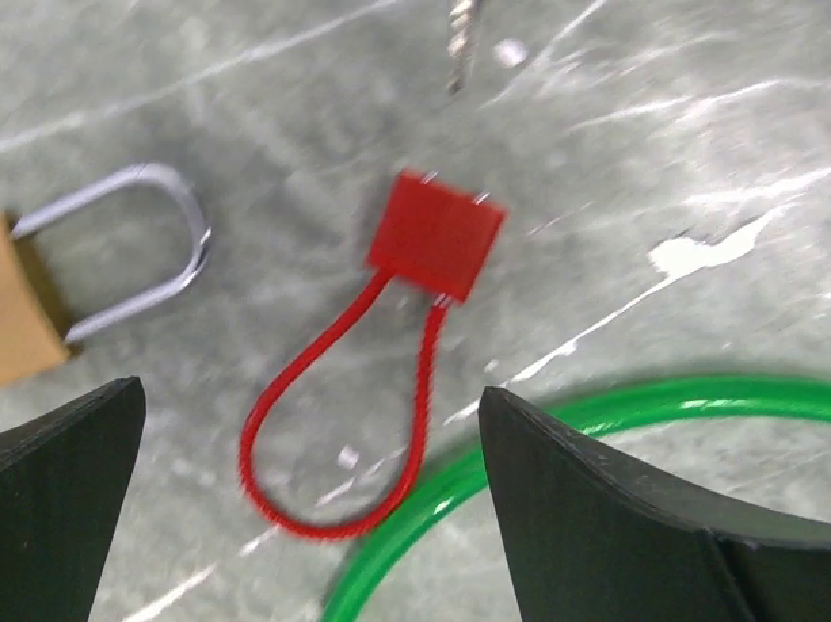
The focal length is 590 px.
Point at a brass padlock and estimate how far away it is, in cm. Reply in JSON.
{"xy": [11, 335], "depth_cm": 20.9}
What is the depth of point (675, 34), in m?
0.164
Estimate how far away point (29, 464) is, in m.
0.095
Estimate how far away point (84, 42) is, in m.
0.194
